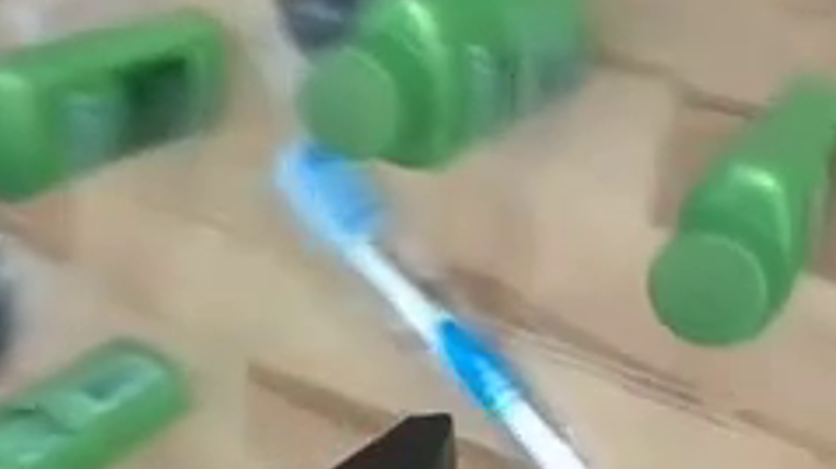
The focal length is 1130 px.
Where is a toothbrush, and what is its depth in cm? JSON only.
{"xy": [466, 365], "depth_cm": 33.4}
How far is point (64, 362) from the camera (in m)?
0.404
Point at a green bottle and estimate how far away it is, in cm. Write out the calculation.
Location: (750, 218)
Edges: (698, 180), (812, 240)
Apparent size = √((812 - 698)² + (240 - 180)²) = 129 px
Real size ≈ 2.5 cm
Distance = focal length × real size / apparent size = 1130 × 2.5 / 129 = 21.9 cm
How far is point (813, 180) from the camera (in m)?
0.229
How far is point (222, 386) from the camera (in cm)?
38.2
